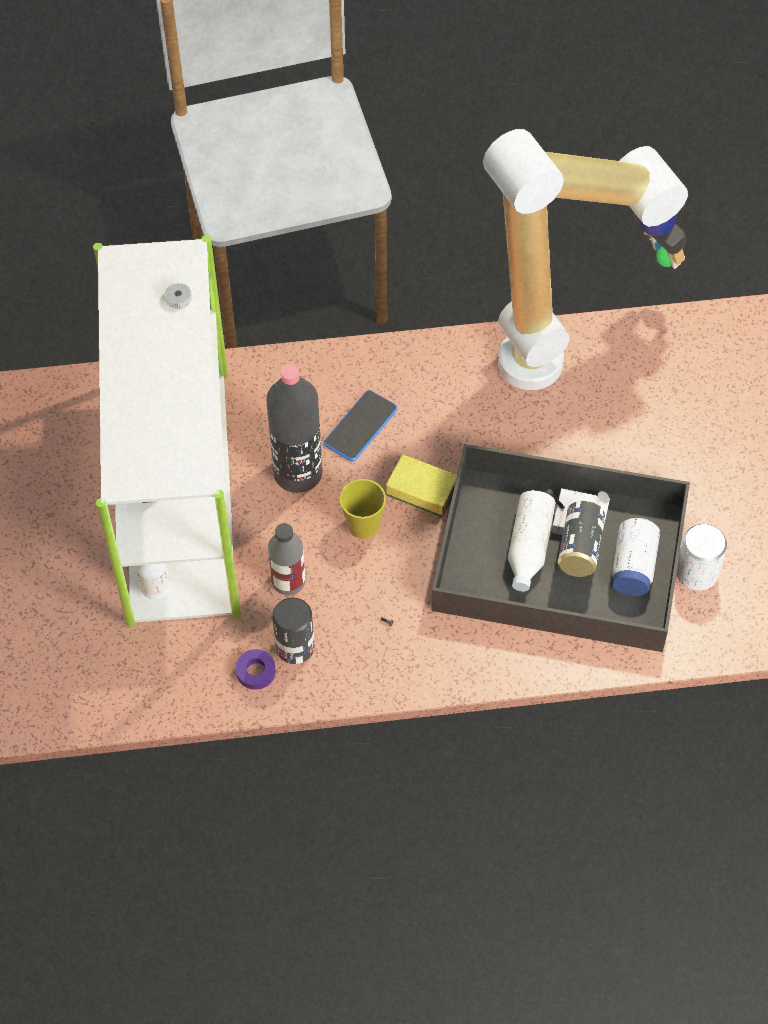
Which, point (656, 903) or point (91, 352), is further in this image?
point (91, 352)

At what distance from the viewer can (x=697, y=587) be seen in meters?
3.39

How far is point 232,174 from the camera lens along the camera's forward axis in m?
4.53

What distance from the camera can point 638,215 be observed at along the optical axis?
331.4 centimetres

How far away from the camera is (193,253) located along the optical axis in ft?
10.80

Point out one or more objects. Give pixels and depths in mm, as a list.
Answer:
- jar [635, 556]: 3358 mm
- phone [360, 425]: 3578 mm

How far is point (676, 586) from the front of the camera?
341.2 cm

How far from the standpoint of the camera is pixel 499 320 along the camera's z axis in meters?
3.57

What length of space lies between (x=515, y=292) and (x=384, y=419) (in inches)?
13.87

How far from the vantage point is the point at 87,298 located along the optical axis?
492.3cm

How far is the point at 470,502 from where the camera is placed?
349.8cm

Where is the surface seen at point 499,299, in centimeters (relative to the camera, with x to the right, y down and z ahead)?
(28.8, -53.0, 491.5)

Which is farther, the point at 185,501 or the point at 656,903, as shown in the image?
the point at 656,903

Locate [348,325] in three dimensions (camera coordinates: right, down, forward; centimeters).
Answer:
(-8.8, -46.1, 487.6)

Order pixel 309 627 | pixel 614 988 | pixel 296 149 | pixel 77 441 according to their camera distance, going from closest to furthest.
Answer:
1. pixel 309 627
2. pixel 77 441
3. pixel 614 988
4. pixel 296 149

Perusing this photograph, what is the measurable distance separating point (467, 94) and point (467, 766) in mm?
1945

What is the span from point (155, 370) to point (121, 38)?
2.48m

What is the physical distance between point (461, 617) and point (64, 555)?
703 mm
